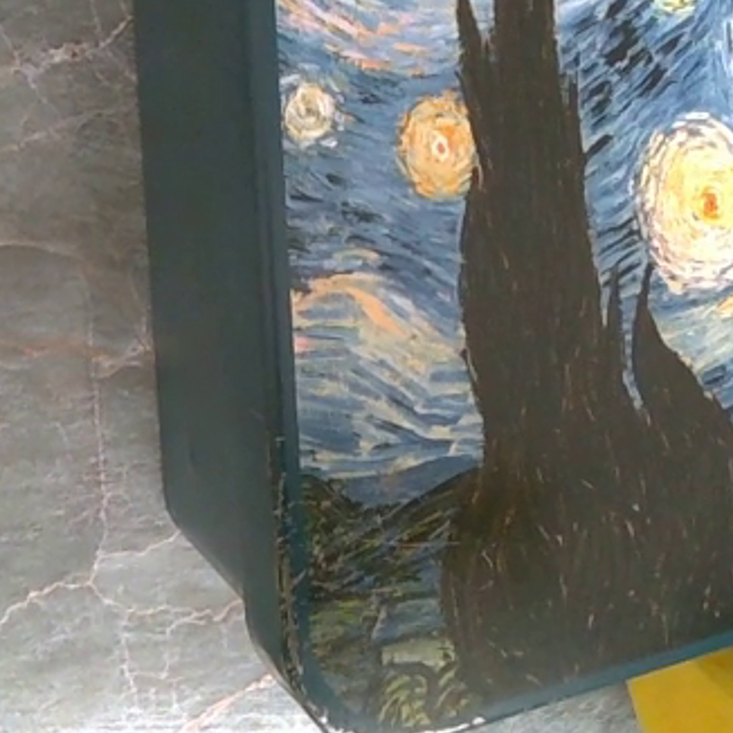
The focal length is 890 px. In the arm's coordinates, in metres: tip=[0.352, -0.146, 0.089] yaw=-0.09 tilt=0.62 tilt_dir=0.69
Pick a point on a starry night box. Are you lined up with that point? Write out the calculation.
Starry night box: at (614, 111)
Going straight down, the gripper lands at: (349, 620)
Gap right in the image ≈ 0.036 m
Gap up in the image ≈ 0.057 m
Image right, in the arm's axes = (cos(yaw), sin(yaw)) = (cos(-0.09), sin(-0.09)) = (0.996, -0.090)
Image up, in the arm's axes = (-sin(yaw), cos(yaw)) = (0.090, 0.996)
Move = gap right * image right + gap up * image up = 0.036 * (0.996, -0.090) + 0.057 * (0.090, 0.996) = (0.041, 0.054) m
New position = tip + move = (0.352, -0.146) + (0.041, 0.054) = (0.393, -0.092) m
Length of the move = sqrt(0.041^2 + 0.054^2) = 0.068 m
Lined up (within 0.02 m)? 0.068 >= 0.02, so no
